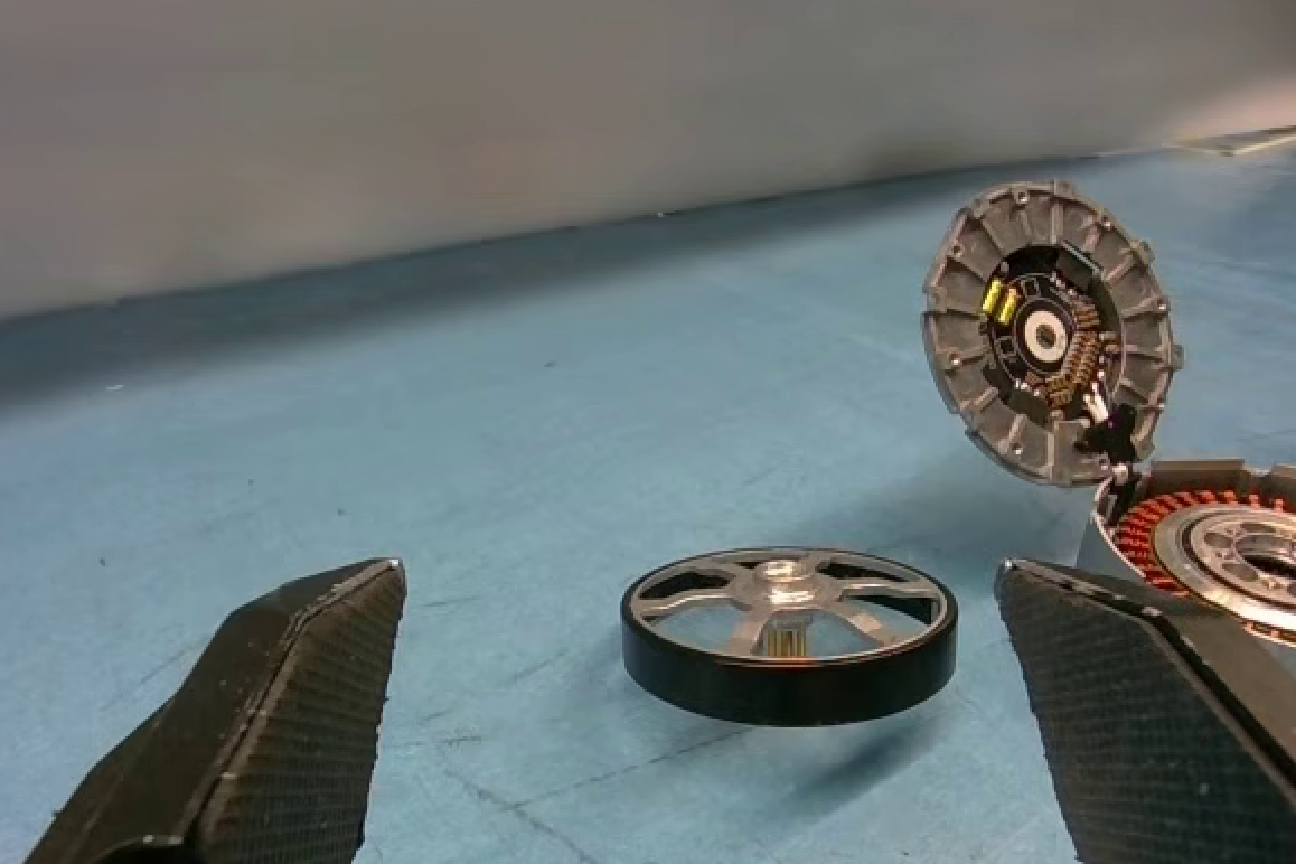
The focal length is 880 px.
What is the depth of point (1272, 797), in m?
0.060
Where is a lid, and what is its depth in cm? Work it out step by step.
Location: (1050, 310)
Endpoints: (1000, 186), (1097, 479)
Span in pixels = √((1097 - 1000)² + (479 - 186)²) = 309 px
True span ≈ 9.0 cm
Depth = focal length · true span / span in pixels = 880 · 9.0 / 309 = 25.6 cm
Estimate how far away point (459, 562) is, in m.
0.284
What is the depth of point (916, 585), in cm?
21.0
